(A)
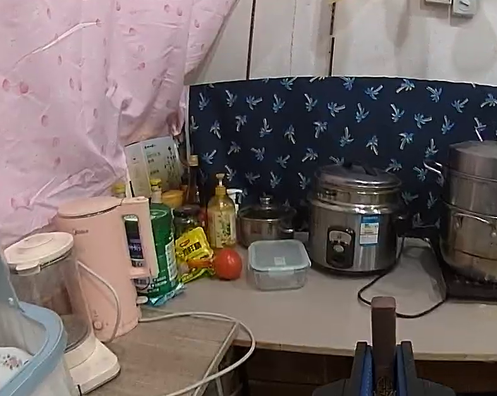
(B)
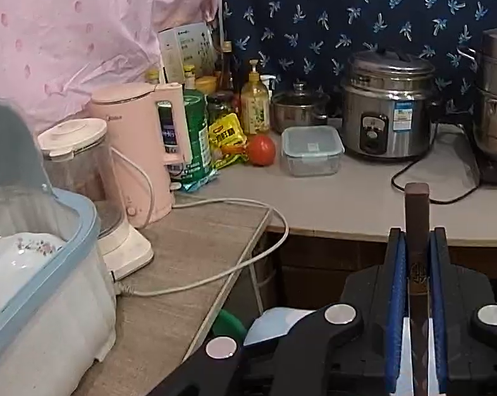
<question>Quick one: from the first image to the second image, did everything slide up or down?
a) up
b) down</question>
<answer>a) up</answer>
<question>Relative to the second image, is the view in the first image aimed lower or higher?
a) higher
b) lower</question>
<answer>a) higher</answer>
